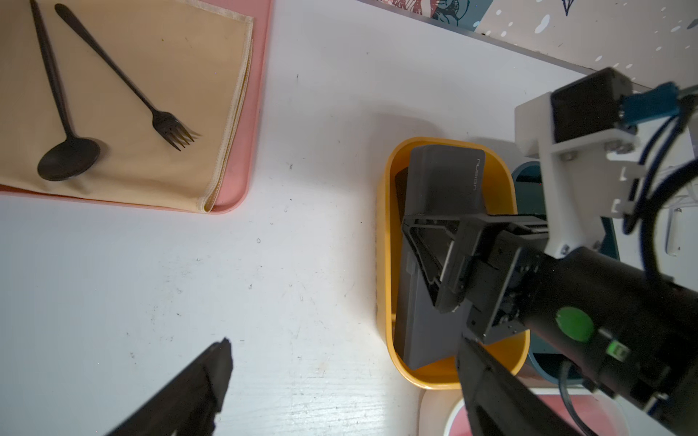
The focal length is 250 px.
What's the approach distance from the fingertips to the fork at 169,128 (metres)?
0.220 metres
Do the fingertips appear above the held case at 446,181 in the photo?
nope
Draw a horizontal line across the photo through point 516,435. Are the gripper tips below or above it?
above
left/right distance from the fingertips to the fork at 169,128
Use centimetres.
left: 19.4 centimetres
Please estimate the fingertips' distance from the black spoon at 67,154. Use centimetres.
32.6 centimetres
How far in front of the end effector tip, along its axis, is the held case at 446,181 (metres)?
0.137 metres
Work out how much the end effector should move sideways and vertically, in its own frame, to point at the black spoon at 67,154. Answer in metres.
left: 0.273 metres, up: 0.028 metres
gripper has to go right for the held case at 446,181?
yep
